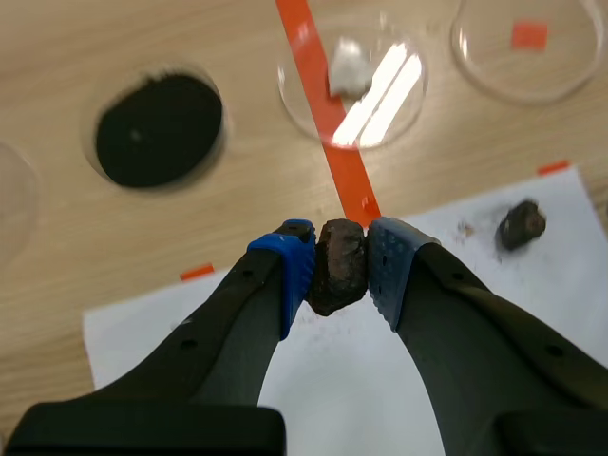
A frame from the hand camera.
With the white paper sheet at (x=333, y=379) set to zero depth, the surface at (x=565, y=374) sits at -13.8 cm.
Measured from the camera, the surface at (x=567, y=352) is 7.0 cm away.
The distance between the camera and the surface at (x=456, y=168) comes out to 22.2 cm.
